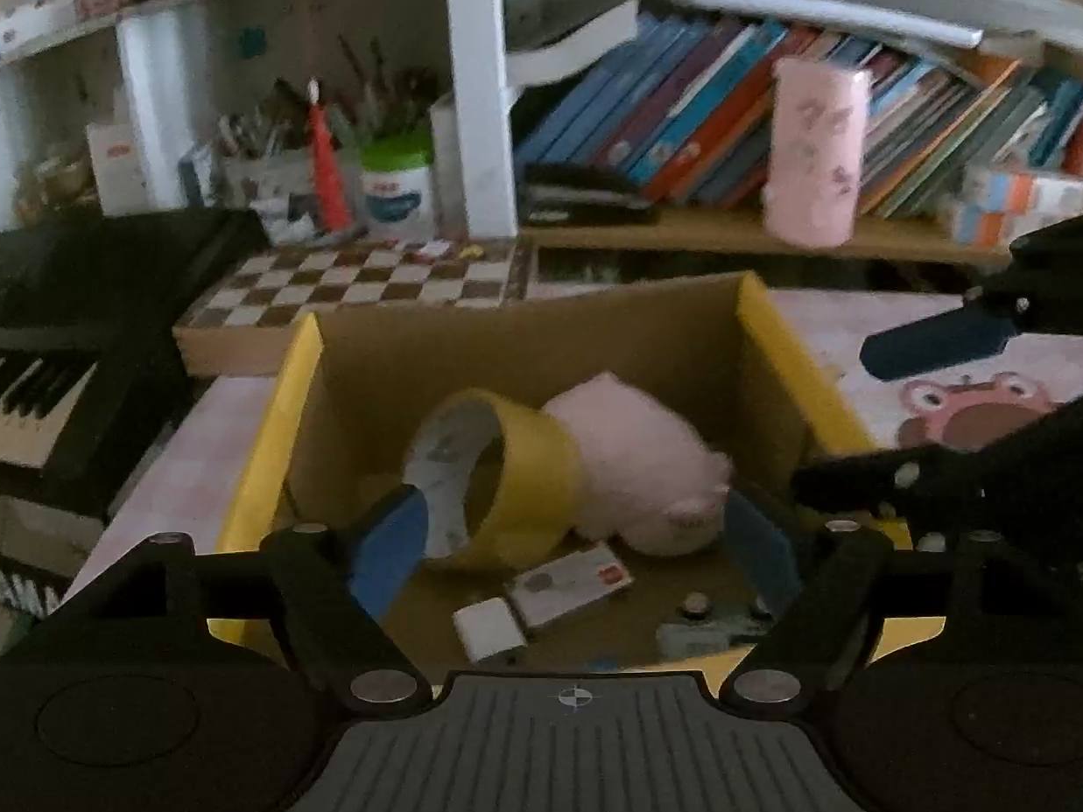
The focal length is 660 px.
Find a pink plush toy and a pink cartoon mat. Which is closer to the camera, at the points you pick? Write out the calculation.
Pink plush toy: at (637, 469), depth ~ 29.8 cm
Pink cartoon mat: at (970, 408), depth ~ 41.7 cm
Depths: 29.8 < 41.7
Closer to the camera: pink plush toy
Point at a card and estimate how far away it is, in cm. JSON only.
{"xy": [572, 587], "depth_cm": 29.1}
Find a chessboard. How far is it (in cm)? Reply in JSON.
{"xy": [366, 276], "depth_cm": 50.3}
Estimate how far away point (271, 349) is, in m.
0.449
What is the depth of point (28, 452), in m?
0.361
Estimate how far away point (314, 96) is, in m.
0.504
